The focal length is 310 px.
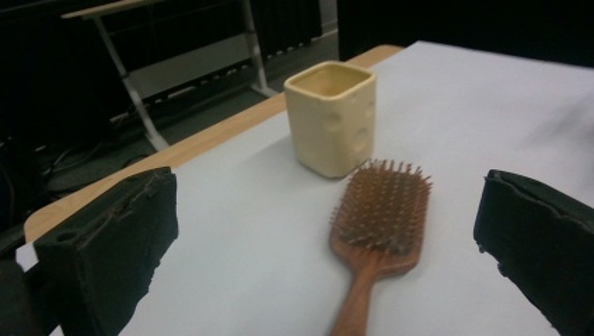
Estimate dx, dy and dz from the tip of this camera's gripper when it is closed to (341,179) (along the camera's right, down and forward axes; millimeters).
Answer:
(44, 12, 261)

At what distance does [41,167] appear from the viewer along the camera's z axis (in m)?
1.66

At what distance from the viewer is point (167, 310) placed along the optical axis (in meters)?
0.27

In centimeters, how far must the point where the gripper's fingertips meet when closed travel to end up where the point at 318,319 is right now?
18.2

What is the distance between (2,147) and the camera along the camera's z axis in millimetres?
1307

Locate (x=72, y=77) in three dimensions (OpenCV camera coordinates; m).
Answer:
(-1.023, -0.412, 1.370)

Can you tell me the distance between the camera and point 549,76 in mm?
501

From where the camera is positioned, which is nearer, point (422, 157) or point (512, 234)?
point (512, 234)

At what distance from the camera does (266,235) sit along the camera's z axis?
12.58 inches

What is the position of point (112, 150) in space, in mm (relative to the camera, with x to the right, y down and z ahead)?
(-1039, -101, 1703)

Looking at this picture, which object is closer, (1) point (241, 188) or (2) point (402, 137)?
(1) point (241, 188)

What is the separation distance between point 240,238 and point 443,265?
19.7cm

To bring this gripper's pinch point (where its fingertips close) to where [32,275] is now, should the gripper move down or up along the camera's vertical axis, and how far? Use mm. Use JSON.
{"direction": "down", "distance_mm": 18}

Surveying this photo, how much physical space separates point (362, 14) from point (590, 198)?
1155mm

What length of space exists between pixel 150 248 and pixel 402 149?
1.233 ft

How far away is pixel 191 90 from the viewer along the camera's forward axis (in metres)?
2.18

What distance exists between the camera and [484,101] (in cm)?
46.8

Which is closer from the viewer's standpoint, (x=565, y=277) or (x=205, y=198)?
(x=565, y=277)

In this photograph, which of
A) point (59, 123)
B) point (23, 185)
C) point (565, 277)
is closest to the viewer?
point (565, 277)

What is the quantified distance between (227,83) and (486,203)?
231.5 cm

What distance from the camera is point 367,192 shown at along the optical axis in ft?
0.99

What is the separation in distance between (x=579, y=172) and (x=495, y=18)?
0.69 meters

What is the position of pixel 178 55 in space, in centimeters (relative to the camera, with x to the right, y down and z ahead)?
(-67.3, -64.3, 171.9)

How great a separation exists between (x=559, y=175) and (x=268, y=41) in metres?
2.15

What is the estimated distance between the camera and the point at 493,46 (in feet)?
2.79

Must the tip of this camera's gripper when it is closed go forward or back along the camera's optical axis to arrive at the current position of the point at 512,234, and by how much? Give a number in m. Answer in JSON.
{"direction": "back", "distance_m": 0.034}

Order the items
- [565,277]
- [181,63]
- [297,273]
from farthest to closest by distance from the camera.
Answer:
[181,63] → [297,273] → [565,277]
